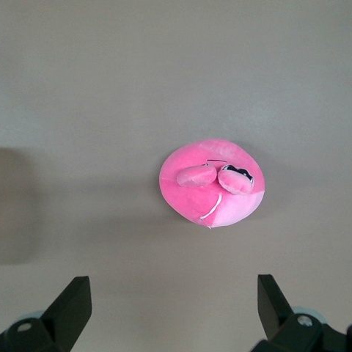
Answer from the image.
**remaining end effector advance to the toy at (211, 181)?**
26.2 cm.

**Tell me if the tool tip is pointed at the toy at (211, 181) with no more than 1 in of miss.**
No.

